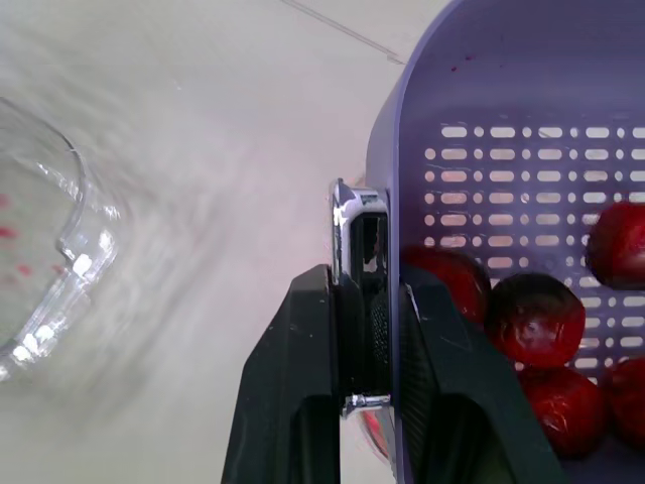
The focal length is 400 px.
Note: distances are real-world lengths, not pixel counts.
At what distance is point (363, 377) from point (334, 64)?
0.885 feet

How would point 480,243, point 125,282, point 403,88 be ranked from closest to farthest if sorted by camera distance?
point 403,88 < point 480,243 < point 125,282

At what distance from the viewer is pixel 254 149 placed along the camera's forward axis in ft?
0.89

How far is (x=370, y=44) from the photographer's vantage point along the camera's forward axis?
0.977 ft

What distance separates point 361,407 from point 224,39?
29.7 centimetres

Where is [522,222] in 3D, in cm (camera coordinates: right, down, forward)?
(6.9, -0.8, 13.8)

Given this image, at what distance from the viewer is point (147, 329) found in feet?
0.79

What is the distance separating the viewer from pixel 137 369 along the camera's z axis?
0.24 m

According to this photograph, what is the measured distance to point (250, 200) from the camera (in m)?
0.26

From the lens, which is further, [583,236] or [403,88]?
[583,236]

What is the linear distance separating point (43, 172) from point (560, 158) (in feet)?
0.97

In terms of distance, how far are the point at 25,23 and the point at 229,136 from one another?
0.581 ft

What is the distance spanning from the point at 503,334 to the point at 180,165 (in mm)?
227

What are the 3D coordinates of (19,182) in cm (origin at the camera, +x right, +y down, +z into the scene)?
(-20.2, -4.1, 25.6)

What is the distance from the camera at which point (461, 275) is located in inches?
4.54

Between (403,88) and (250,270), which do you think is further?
(250,270)

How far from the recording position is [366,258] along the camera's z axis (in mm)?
75

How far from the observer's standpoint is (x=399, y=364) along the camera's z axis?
2.88 inches

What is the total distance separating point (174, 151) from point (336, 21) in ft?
0.52

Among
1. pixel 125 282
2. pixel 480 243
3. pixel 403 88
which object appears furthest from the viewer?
pixel 125 282

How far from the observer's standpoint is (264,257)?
0.26 meters

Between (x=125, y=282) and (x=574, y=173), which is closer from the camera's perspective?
(x=574, y=173)

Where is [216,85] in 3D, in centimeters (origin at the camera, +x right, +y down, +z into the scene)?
(-7.9, -11.5, 28.2)
